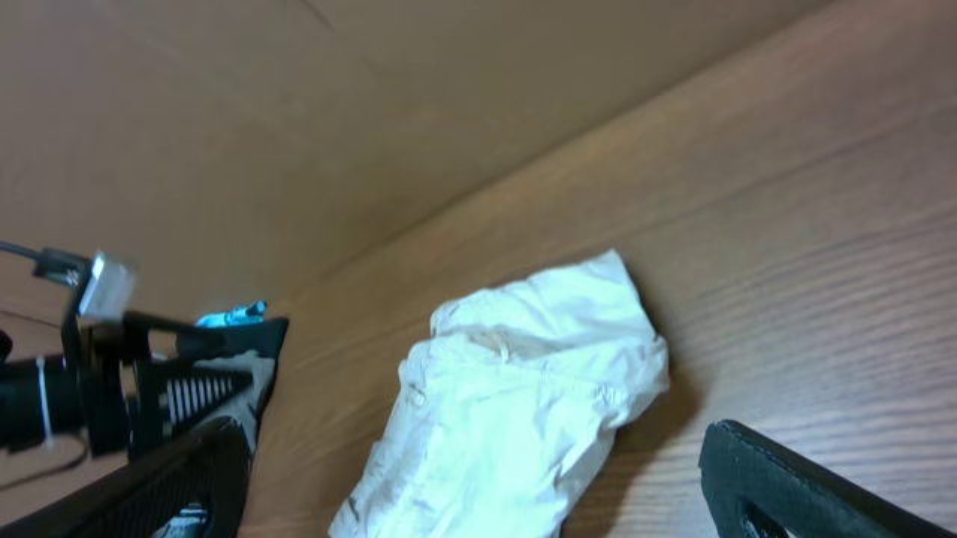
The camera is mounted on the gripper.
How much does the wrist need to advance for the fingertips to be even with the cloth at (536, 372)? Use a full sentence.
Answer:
Along where the gripper points, the separation between its tips and the cloth at (536, 372) is 241 millimeters.
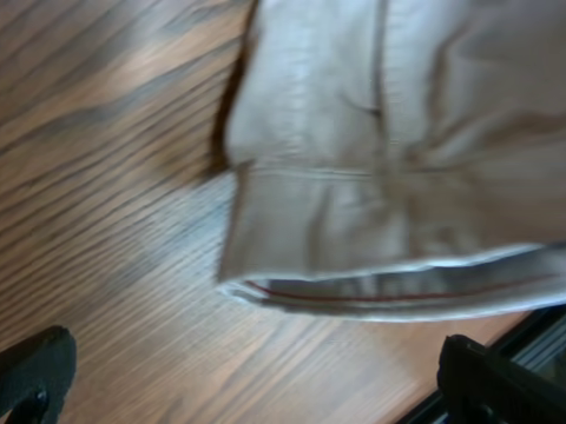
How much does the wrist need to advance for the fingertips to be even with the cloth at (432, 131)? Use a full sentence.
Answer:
Along where the gripper points, the separation between its tips and the cloth at (432, 131) is 108 millimeters.
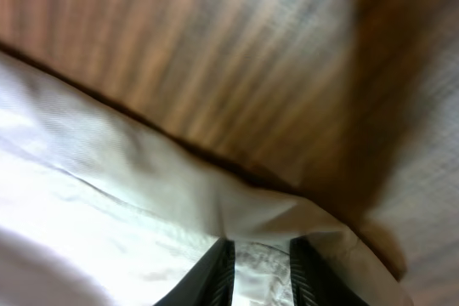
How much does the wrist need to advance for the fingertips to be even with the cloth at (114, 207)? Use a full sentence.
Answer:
Along where the gripper points, the separation between its tips and the cloth at (114, 207) is 17 millimeters.
